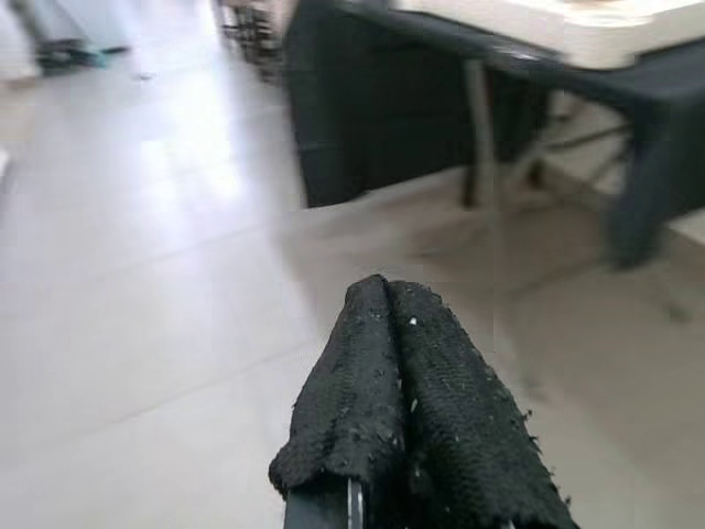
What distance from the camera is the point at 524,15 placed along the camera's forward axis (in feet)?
1.532

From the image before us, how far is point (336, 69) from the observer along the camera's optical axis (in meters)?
1.036

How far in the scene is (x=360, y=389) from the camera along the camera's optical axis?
6.3 cm

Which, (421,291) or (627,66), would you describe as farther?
(627,66)

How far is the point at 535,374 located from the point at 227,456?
64.4 centimetres

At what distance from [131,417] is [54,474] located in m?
0.157

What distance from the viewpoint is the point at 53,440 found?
905 mm

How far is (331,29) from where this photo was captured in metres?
0.969

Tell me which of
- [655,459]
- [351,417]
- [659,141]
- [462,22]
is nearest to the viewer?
[351,417]

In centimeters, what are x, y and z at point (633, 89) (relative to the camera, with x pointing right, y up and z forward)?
(22.1, 13.9, 35.8)

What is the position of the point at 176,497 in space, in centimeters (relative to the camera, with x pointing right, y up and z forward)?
(-33.1, -42.7, 81.6)

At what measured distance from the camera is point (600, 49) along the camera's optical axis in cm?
38.4

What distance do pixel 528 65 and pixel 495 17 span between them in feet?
0.345

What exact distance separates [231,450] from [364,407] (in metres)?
0.915

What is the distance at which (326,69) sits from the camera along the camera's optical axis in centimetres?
102.1

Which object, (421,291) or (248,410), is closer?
(421,291)

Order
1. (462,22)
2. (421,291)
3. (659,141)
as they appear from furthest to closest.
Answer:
(462,22), (659,141), (421,291)

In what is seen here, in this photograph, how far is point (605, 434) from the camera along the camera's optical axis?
846mm

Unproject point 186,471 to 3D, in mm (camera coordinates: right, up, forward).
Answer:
(-325, -393, 849)

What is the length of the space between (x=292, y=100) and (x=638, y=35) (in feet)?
2.670

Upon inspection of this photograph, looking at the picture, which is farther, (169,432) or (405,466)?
(169,432)

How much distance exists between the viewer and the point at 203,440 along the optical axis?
891mm
